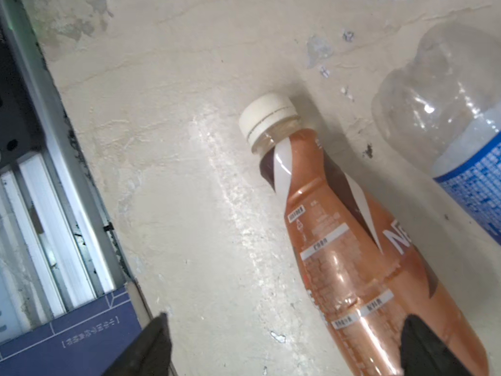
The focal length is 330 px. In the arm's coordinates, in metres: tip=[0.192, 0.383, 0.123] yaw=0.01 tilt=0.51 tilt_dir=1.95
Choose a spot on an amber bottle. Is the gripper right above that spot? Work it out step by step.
Amber bottle: at (354, 264)
Going straight down, the gripper lands at: (306, 275)
Error right in the image: about 0.022 m
Error up in the image: about 0.008 m
Image right, in the arm's axes = (cos(yaw), sin(yaw)) = (cos(0.01), sin(0.01)) = (1.000, 0.010)
Image up, in the arm's axes = (-sin(yaw), cos(yaw)) = (-0.010, 1.000)
Move = error right * image right + error up * image up = 0.022 * (1.000, 0.010) + 0.008 * (-0.010, 1.000) = (0.022, 0.008) m
Target = tip + move = (0.192, 0.383) + (0.022, 0.008) = (0.214, 0.391) m
Length of the move = sqrt(0.022^2 + 0.008^2) = 0.023 m
Lined up (within 0.02 m)? 0.023 >= 0.02, so no
